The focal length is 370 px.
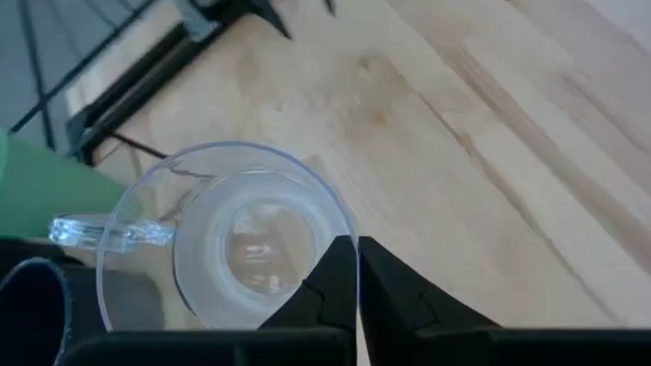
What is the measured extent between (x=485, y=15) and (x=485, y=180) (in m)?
0.201

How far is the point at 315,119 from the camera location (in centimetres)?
48.7

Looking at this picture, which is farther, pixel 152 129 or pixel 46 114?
pixel 46 114

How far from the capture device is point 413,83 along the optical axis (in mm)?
445

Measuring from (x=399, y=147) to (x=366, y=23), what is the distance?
0.614 feet

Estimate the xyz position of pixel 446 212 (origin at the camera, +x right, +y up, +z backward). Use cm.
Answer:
(12.7, -3.1, -38.9)

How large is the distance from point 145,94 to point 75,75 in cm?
215.4

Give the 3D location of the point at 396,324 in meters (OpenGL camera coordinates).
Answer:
(0.013, -0.025, -0.066)

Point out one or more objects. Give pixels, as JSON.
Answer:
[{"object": "handle", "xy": [125, 233]}]

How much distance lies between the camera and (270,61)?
0.545m

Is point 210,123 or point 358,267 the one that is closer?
point 358,267

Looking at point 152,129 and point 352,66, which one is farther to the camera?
point 152,129

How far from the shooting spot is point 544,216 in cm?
35.2

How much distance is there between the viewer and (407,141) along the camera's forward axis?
42.8cm

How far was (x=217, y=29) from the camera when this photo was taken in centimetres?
60.0

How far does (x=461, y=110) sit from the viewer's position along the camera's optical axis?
41.3cm

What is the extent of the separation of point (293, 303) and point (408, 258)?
0.343 metres

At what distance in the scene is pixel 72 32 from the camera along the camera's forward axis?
2451 mm
